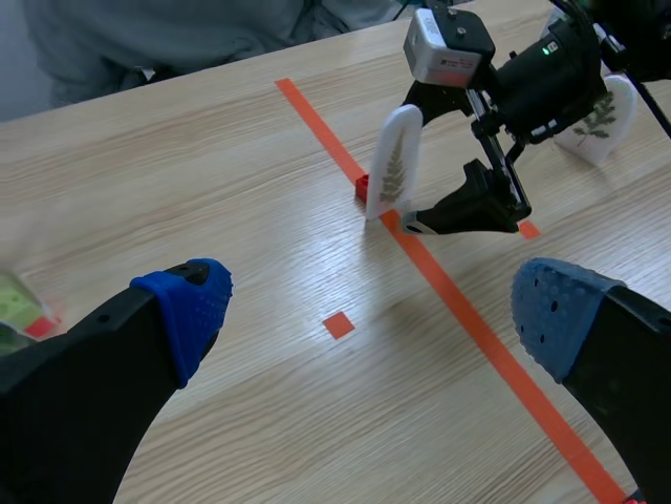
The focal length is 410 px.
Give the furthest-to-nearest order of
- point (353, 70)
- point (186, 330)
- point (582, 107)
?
point (353, 70), point (582, 107), point (186, 330)

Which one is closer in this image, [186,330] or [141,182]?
[186,330]

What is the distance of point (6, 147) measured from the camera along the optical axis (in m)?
0.438

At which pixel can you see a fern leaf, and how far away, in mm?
[393, 166], 352 mm

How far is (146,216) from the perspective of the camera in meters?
0.395

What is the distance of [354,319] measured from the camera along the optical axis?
34.5 centimetres

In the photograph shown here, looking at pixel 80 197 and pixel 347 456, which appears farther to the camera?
pixel 80 197

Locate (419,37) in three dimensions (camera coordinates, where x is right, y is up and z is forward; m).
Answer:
(0.050, 0.138, 0.252)

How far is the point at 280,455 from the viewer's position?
28.8cm

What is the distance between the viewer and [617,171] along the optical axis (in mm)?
445

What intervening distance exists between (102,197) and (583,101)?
0.416 meters

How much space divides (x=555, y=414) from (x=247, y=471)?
229 millimetres

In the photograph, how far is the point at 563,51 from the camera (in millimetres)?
241

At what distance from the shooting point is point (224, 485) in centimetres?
27.7

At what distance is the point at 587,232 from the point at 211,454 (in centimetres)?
38.7

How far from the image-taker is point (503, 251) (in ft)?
1.264

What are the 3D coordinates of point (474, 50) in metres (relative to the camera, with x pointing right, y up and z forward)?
(0.082, 0.128, 0.249)

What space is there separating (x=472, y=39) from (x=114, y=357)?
0.263 metres
